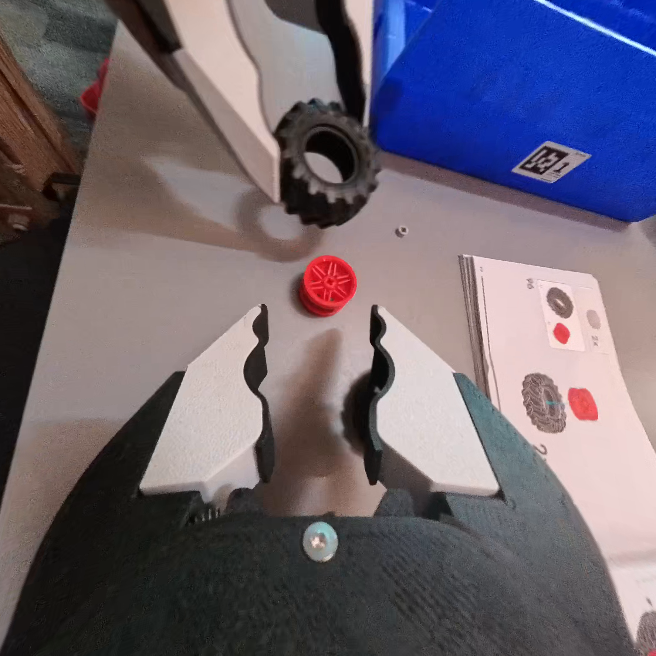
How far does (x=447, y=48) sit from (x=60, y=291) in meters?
0.238

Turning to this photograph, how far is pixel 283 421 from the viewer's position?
0.159m

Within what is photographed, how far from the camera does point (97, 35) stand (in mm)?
1041

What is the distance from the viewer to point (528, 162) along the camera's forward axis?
23.4 cm

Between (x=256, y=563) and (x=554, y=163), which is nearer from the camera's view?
(x=256, y=563)

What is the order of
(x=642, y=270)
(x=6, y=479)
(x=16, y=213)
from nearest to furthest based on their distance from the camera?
(x=6, y=479)
(x=642, y=270)
(x=16, y=213)

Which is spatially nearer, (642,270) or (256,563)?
(256,563)

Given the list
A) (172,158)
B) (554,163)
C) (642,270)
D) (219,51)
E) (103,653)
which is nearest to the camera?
(103,653)

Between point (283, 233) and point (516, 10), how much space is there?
153 mm

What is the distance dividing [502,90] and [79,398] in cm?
28.4

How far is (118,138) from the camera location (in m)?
0.178

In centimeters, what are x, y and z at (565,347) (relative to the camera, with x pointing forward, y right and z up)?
(22.3, 17.3, -1.5)

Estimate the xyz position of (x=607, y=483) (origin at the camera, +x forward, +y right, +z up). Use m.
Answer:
(0.192, 0.176, -0.099)

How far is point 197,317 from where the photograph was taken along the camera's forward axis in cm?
16.2

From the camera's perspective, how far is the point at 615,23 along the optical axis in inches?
11.85

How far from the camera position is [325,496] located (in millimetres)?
154

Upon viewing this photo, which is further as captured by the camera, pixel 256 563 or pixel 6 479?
pixel 6 479

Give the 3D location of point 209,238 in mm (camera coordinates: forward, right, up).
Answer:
(176, -71, 53)

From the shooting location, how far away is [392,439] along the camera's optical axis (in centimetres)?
7.1

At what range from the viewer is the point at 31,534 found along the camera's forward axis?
0.388ft

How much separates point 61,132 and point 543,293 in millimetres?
939

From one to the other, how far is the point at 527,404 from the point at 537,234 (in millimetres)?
146

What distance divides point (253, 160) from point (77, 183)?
0.651 meters
